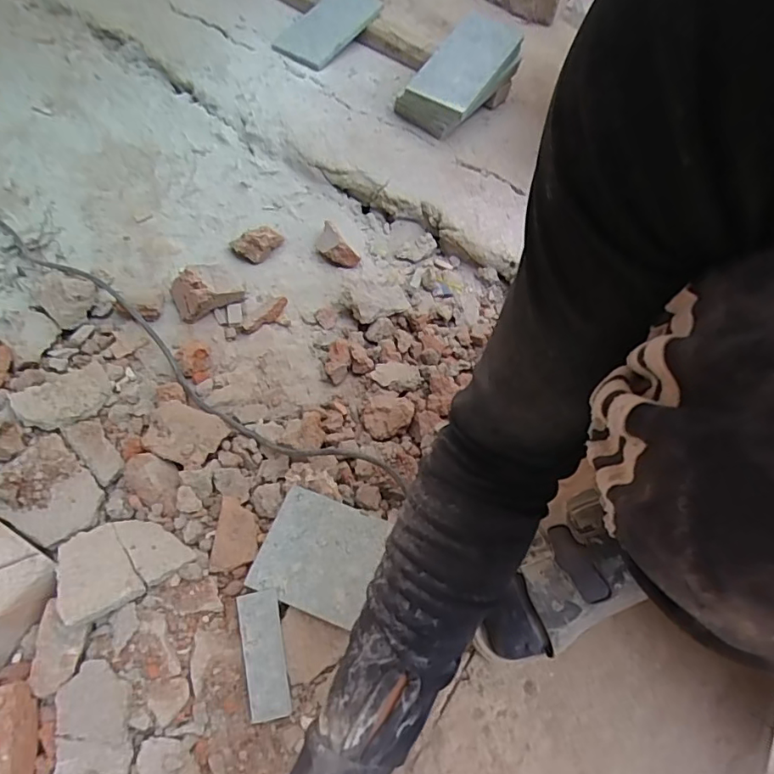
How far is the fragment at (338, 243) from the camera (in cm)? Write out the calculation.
Edge pixels: (324, 223), (358, 265)
Actual span ≈ 7.6 cm
Apparent span = √((358 - 324)² + (265 - 223)²) = 54 px
Focal length ≈ 530 px
Distance = focal length · actual span / apparent span = 530 · 7.6 / 54 = 74.6 cm
